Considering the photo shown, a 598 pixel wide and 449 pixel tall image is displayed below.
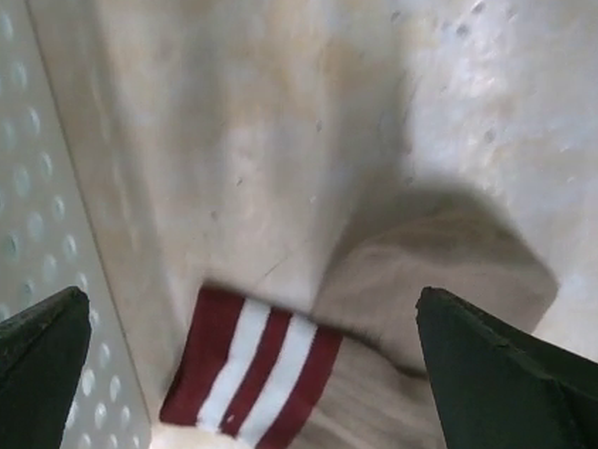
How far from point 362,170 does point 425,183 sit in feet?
0.074

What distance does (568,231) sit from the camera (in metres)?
0.199

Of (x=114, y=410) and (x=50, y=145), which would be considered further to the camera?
(x=114, y=410)

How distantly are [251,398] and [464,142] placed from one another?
13.1 cm

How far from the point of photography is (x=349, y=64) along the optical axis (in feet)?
0.598

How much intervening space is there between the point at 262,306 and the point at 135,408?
7.2 centimetres

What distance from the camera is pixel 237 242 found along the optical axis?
209 millimetres

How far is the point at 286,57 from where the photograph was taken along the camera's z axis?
0.182 metres

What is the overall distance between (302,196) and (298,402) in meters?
0.085

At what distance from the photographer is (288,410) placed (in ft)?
0.740

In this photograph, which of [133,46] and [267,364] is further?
[267,364]

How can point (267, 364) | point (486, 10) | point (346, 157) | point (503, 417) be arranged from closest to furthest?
point (503, 417)
point (486, 10)
point (346, 157)
point (267, 364)

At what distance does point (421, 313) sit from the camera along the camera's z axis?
0.150 meters

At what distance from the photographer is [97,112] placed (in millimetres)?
193

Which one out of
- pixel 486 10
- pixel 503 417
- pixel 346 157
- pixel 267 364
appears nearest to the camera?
pixel 503 417

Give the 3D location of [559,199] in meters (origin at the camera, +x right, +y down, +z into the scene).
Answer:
(0.089, -0.009, 0.195)

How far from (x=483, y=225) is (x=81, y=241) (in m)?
0.142

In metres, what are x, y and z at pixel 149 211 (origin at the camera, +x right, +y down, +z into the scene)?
(-0.056, -0.005, 0.206)

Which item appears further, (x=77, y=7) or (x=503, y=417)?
(x=77, y=7)

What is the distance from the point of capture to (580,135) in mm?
186

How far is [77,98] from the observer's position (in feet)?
0.628

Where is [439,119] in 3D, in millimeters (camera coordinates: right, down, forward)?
(47, -35, 187)

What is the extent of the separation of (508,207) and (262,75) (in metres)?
0.096
